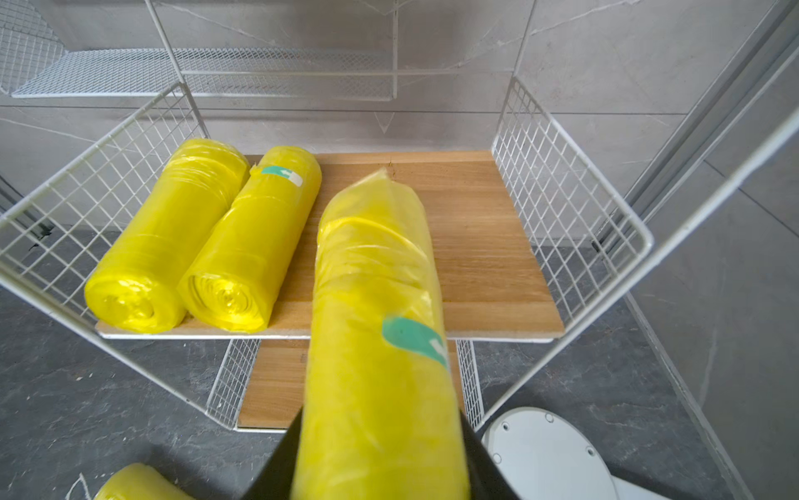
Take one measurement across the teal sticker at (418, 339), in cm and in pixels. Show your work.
Actual span ≈ 2.1 cm
Edges: (382, 324), (446, 351)
Span in the image = √((446 - 382)² + (351 - 324)²) = 69 px
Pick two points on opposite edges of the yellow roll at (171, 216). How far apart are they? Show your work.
Actual span ≈ 13.4 cm
Edges: (122, 328), (206, 139)
Span in the image = √((206 - 122)² + (328 - 139)²) = 207 px
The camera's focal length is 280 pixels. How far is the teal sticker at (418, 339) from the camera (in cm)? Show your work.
Distance from the camera = focal length · actual span / span in the image = 280 · 2.1 / 69 = 8.5 cm
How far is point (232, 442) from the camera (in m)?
0.35
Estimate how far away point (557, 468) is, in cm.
28.5
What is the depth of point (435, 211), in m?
0.23
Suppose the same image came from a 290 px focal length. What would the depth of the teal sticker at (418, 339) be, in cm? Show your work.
Distance from the camera = focal length · actual span / span in the image = 290 · 2.1 / 69 = 8.8 cm
